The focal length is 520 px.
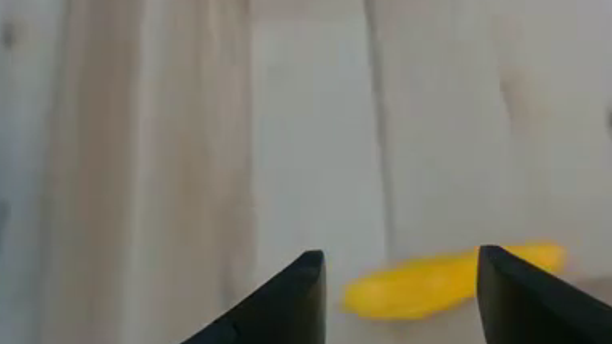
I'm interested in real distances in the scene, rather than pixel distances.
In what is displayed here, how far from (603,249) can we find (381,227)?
2.66 inches

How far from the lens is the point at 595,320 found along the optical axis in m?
0.07

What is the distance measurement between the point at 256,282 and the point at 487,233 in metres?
0.07

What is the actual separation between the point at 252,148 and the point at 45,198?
77 mm

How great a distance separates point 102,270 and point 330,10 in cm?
12.3

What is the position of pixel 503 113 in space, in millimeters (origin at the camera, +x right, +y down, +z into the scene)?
(66, -20, 170)

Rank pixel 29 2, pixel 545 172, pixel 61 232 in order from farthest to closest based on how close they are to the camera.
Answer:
pixel 29 2, pixel 61 232, pixel 545 172

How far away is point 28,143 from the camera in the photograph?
0.666ft

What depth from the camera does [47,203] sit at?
19.3 centimetres

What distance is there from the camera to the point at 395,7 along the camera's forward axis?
191 millimetres

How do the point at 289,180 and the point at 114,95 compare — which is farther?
the point at 114,95

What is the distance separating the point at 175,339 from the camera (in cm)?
16.7

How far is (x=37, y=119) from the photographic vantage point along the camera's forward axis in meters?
0.21

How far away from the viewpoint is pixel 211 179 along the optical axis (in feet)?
0.60

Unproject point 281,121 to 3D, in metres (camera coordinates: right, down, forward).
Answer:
(-0.008, -0.018, 0.185)

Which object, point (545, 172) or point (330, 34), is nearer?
point (545, 172)

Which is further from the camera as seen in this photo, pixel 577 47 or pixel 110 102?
pixel 110 102

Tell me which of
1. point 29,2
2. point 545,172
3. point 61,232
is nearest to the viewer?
point 545,172

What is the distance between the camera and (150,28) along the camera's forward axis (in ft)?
0.69

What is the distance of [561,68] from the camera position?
0.17 metres

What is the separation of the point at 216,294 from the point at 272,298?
0.09 metres

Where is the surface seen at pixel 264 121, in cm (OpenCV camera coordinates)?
(-1.4, -1.8, 18.7)

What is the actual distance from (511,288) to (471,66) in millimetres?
112
